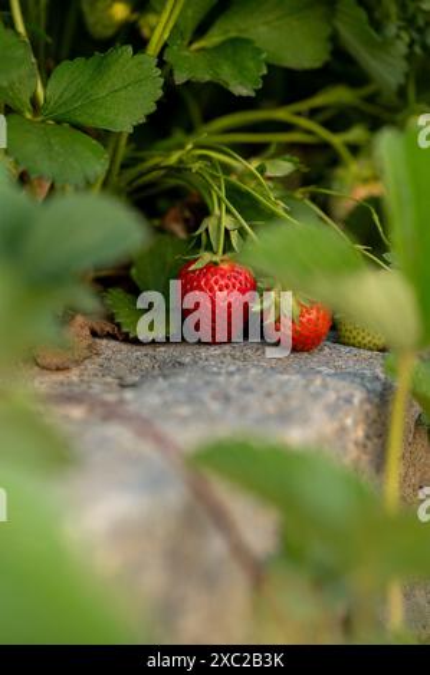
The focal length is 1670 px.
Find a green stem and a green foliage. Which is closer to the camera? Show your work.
Green stem: pixel (396, 470), depth ≈ 52.2 cm
Green foliage: pixel (104, 91), depth ≈ 66.5 cm
Depths: 52.2 < 66.5
Closer to the camera: green stem
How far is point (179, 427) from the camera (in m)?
0.529
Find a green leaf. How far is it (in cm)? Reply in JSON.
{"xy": [301, 497], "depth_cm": 46.9}
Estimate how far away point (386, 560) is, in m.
0.472
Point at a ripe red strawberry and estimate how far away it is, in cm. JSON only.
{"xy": [219, 285], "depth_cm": 69.1}
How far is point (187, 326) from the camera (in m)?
0.708
